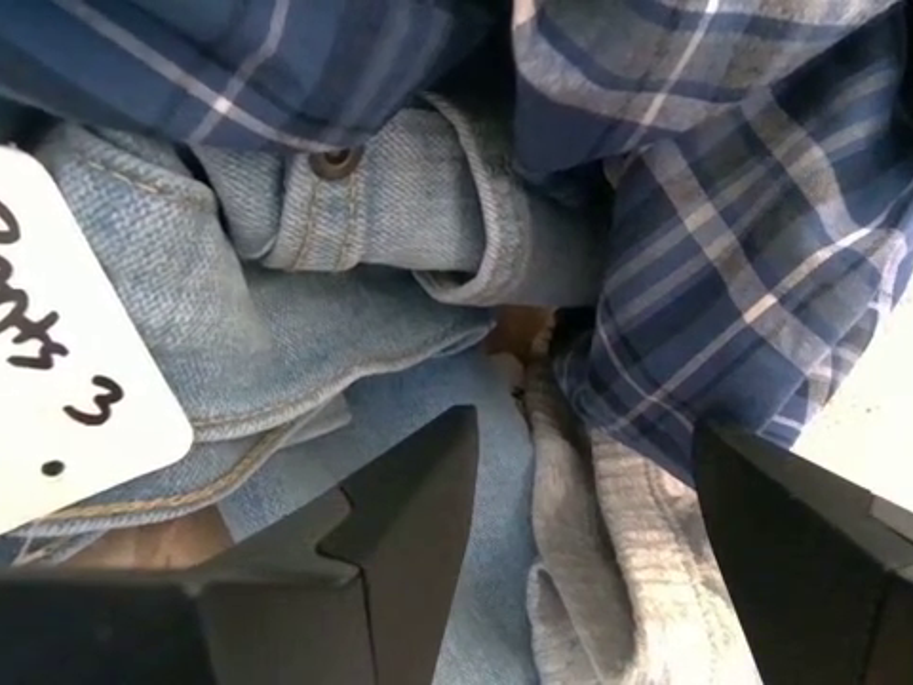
How far apart are the jaw tips and the paper label at 27,324, in centimeters?
Around 8.5 cm.
